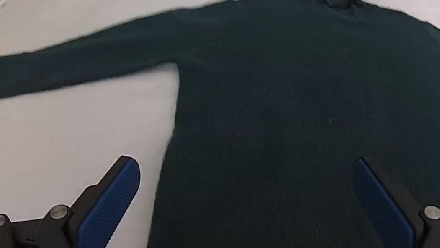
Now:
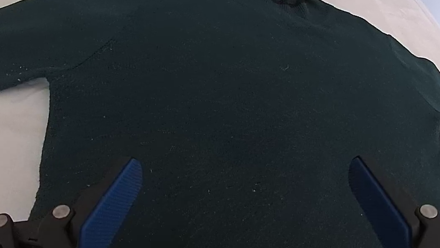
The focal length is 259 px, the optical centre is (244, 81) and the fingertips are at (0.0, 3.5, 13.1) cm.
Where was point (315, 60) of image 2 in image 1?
[366, 43]
